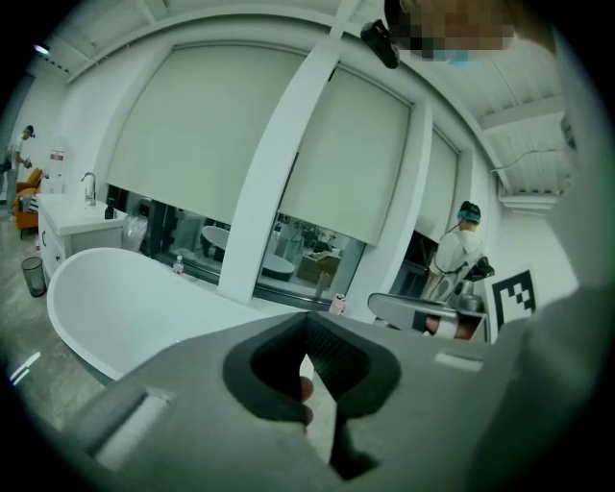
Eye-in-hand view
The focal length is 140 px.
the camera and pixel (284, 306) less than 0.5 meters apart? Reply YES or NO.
NO
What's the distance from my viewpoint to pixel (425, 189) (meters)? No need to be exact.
The depth is 1.10 meters.
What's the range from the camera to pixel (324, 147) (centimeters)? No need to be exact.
92 centimeters, roughly.
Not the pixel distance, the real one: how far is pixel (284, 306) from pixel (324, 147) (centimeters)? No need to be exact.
~126 centimeters
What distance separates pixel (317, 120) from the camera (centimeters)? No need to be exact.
The depth is 88 centimeters.
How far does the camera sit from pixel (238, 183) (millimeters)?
853 millimeters or so.
